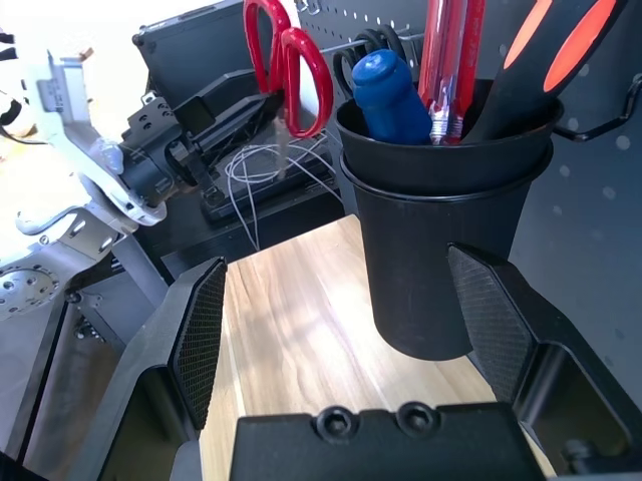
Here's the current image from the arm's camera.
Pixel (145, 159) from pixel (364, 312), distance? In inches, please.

about 12.3 inches

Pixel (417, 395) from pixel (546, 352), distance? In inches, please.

about 13.1 inches

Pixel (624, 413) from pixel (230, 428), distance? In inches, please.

about 15.4 inches

